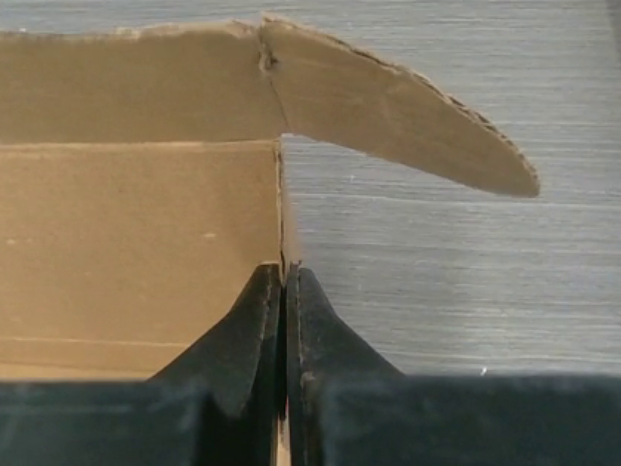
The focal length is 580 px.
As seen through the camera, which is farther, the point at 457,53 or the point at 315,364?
the point at 457,53

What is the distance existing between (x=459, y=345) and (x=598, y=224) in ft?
0.386

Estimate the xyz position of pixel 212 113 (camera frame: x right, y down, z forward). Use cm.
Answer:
(-2.1, -2.6, 12.4)

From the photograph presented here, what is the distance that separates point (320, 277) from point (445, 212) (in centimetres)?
9.1

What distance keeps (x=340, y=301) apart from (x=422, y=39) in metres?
0.200

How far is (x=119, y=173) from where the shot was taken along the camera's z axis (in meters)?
0.150

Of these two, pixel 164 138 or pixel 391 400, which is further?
pixel 164 138

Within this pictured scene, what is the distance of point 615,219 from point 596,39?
5.32 inches

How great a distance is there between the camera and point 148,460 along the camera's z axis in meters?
0.033

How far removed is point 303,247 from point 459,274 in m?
0.098

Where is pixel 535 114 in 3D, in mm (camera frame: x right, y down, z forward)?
(152, -80, 393)

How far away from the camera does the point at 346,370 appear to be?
83 millimetres

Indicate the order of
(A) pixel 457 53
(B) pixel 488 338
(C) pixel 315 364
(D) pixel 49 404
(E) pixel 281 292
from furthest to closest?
1. (A) pixel 457 53
2. (B) pixel 488 338
3. (E) pixel 281 292
4. (C) pixel 315 364
5. (D) pixel 49 404

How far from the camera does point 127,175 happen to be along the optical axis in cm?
14.9

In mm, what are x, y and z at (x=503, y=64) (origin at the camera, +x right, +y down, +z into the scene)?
(135, -119, 406)

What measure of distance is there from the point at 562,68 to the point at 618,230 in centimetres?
11.9

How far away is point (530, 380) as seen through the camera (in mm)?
35

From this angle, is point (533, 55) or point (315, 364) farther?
point (533, 55)

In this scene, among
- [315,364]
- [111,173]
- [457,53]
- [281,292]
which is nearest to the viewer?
[315,364]

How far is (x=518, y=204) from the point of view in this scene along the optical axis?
37.4 centimetres

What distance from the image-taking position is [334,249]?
37.2 cm

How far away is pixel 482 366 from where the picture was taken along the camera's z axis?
1.131 ft

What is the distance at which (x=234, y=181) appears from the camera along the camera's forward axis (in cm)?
14.8
